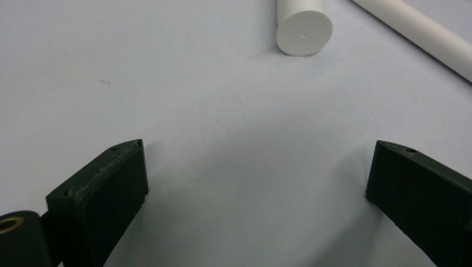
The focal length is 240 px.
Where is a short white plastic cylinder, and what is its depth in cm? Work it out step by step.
Position in the image: (303, 26)
Edges: (277, 28), (332, 28)
Apparent size = 332 - 277 = 55 px
Physical size ~ 2.6 cm
Distance = focal length * physical size / apparent size = 240 * 2.6 / 55 = 11.3 cm
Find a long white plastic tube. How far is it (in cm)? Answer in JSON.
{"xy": [422, 38], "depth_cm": 12.5}
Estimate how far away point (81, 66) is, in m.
0.129
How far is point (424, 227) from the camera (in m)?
0.063
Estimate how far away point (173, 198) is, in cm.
9.6
